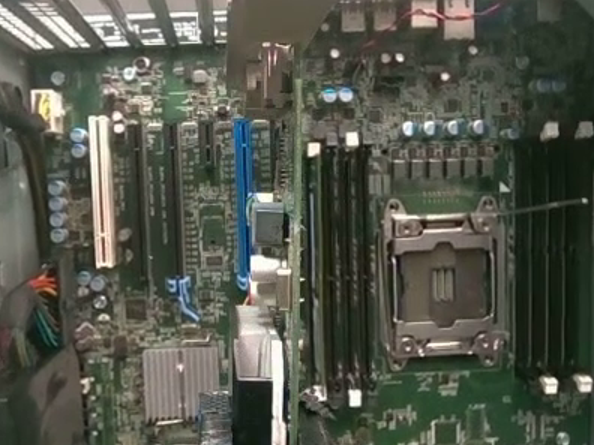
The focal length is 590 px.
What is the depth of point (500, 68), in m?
0.344
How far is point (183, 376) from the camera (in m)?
0.348
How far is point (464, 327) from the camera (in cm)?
34.9
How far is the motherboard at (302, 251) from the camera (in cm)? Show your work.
Physical span ~ 31.3 cm
Edge pixels: (55, 259), (589, 243)
Span in the image = sqrt((589 - 55)**2 + (259 - 243)**2) = 534 px
Depth = focal length * physical span / span in the image = 590 * 31.3 / 534 = 34.6 cm
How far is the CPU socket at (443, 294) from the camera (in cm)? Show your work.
Physical span ~ 8.4 cm
Edge pixels: (441, 214), (446, 355)
Span in the image = sqrt((446 - 441)**2 + (355 - 214)**2) = 141 px
Depth = focal length * physical span / span in the image = 590 * 8.4 / 141 = 35.1 cm
